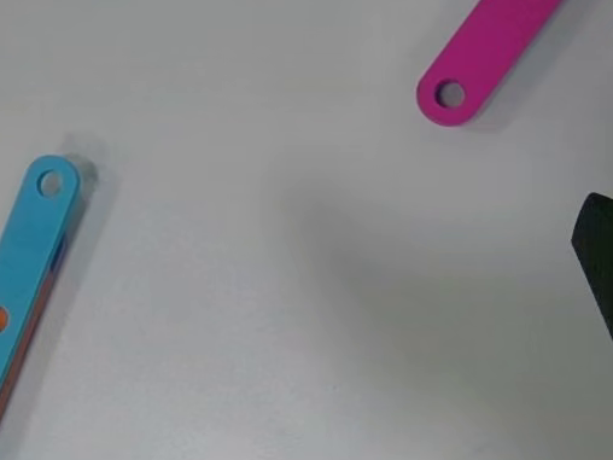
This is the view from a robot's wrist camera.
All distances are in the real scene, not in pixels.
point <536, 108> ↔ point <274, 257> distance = 9.4 cm
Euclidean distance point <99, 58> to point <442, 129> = 12.3 cm
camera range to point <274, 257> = 25.9 cm
